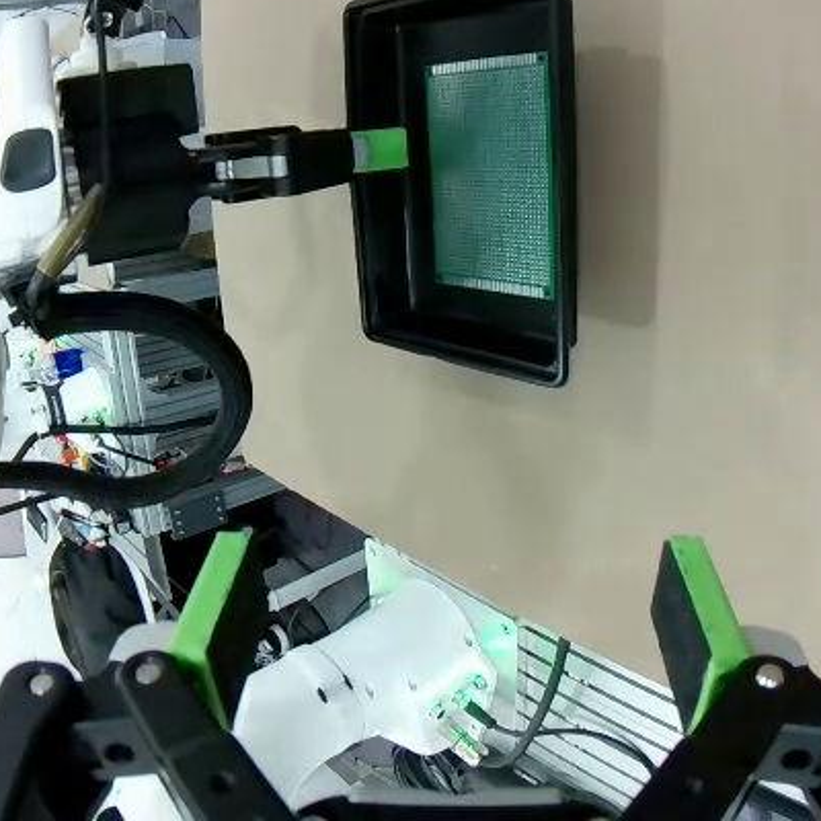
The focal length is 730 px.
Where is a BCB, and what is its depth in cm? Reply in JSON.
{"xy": [491, 177], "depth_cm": 35.9}
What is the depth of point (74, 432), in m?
1.483
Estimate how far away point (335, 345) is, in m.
0.552
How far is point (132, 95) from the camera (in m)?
0.284
